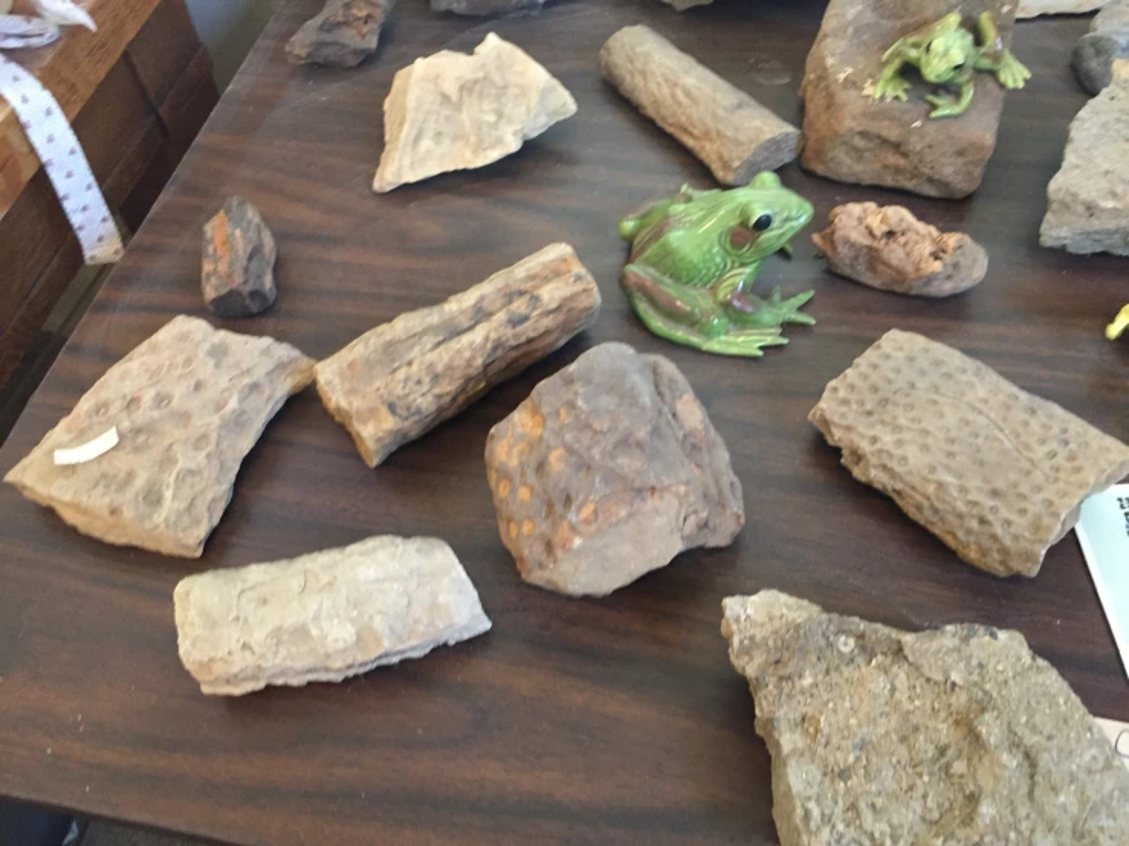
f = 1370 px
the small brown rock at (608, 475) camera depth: 0.69 meters.
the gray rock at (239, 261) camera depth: 0.84 meters.
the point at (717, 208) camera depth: 0.81 meters.
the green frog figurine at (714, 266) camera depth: 0.82 meters.
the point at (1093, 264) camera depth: 0.86 meters.
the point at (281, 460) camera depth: 0.79 meters.
